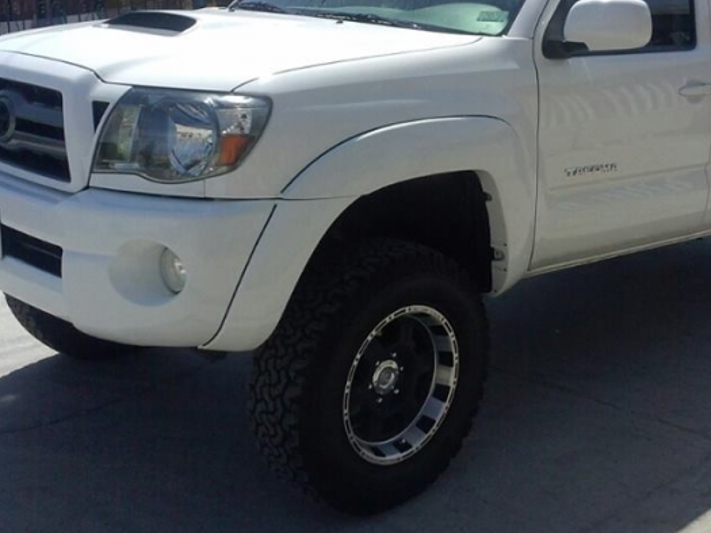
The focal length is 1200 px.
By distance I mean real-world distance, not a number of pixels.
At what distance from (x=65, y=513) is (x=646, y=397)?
244 centimetres

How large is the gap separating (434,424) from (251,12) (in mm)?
1939

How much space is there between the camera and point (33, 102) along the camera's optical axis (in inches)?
154

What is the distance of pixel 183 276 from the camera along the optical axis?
350 cm

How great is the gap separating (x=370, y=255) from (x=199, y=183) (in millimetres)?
642

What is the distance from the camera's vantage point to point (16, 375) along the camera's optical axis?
17.4ft

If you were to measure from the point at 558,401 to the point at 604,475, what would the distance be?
72cm

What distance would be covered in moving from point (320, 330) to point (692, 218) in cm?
209

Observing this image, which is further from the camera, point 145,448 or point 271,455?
point 145,448

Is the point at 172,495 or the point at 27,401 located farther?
the point at 27,401

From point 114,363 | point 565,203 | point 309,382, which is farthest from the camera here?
point 114,363

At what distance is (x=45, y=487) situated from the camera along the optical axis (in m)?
4.26

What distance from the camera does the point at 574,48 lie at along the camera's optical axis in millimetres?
4324

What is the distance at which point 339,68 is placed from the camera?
3.69 m

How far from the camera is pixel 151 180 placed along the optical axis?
139 inches

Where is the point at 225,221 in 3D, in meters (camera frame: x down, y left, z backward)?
(-0.13, 0.37, -3.40)

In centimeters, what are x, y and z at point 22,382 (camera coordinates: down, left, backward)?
(49, 142, -522)

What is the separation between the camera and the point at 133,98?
3564mm

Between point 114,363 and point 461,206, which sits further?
point 114,363

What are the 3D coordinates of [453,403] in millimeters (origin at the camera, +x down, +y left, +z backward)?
(470, -335, -4116)

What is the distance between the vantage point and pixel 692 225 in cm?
506

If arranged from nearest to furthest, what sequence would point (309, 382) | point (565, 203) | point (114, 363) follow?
point (309, 382)
point (565, 203)
point (114, 363)

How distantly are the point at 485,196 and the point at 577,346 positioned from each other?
5.85ft
